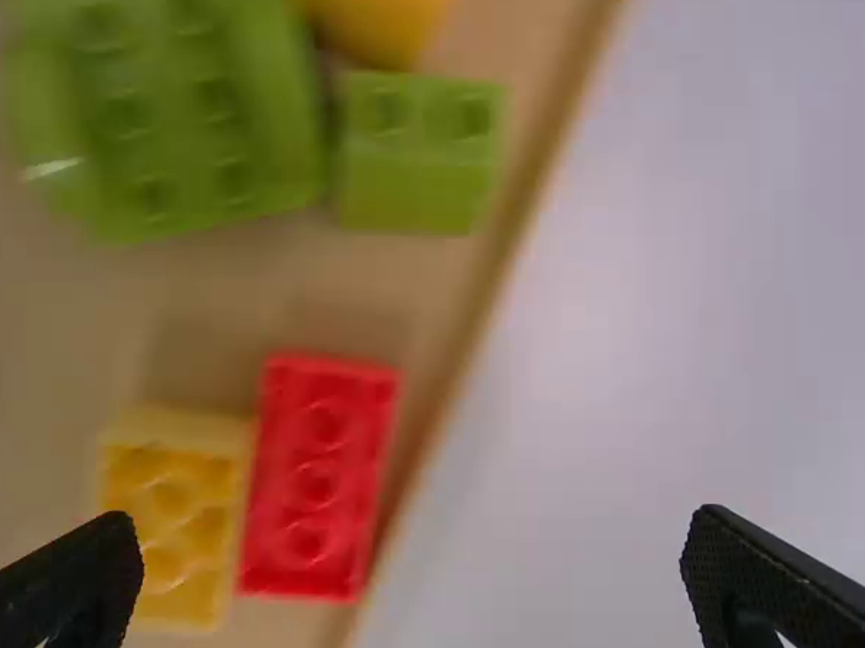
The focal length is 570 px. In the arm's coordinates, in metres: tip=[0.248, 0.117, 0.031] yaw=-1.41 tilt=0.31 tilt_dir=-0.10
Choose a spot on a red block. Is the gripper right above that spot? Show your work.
Red block: pixel (321, 473)
Spot straight below the gripper: (396, 432)
Error right in the image ≈ -0.020 m
Error up in the image ≈ -0.010 m
Image right, in the arm's axes = (cos(yaw), sin(yaw)) = (cos(-1.41), sin(-1.41)) = (0.160, -0.987)
Image up, in the arm's axes = (-sin(yaw), cos(yaw)) = (0.987, 0.160)
Move = error right × image right + error up × image up = -0.020 × (0.160, -0.987) + (-0.010) × (0.987, 0.160) = (-0.013, 0.018) m
Target = tip + move = (0.248, 0.117) + (-0.013, 0.018) = (0.235, 0.135) m
Length of the move = √((-0.013)² + 0.018²) = 0.022 m
Lined up (within 0.02 m)? 0.022 ≥ 0.02, so no
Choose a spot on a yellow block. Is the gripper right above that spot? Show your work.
Yellow block: pixel (174, 526)
Spot straight below the gripper: (396, 432)
Error right in the image ≈ -0.054 m
Error up in the image ≈ -0.017 m
Image right, in the arm's axes = (cos(yaw), sin(yaw)) = (cos(-1.41), sin(-1.41)) = (0.160, -0.987)
Image up, in the arm's axes = (-sin(yaw), cos(yaw)) = (0.987, 0.160)
Move = error right × image right + error up × image up = -0.054 × (0.160, -0.987) + (-0.017) × (0.987, 0.160) = (-0.025, 0.051) m
Target = tip + move = (0.248, 0.117) + (-0.025, 0.051) = (0.223, 0.168) m
Length of the move = √((-0.025)² + 0.051²) = 0.057 m
Lined up (within 0.02 m)? 0.057 ≥ 0.02, so no
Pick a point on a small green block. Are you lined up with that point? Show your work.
Small green block: pixel (421, 156)
Spot straight below the gripper: (396, 432)
Error right in the image ≈ 0.005 m
Error up in the image ≈ 0.067 m
Image right, in the arm's axes = (cos(yaw), sin(yaw)) = (cos(-1.41), sin(-1.41)) = (0.160, -0.987)
Image up, in the arm's axes = (-sin(yaw), cos(yaw)) = (0.987, 0.160)
Move = error right × image right + error up × image up = 0.005 × (0.160, -0.987) + 0.067 × (0.987, 0.160) = (0.067, 0.006) m
Target = tip + move = (0.248, 0.117) + (0.067, 0.006) = (0.315, 0.123) m
Length of the move = √(0.067² + 0.006²) = 0.067 m
Lined up (within 0.02 m)? 0.067 ≥ 0.02, so no
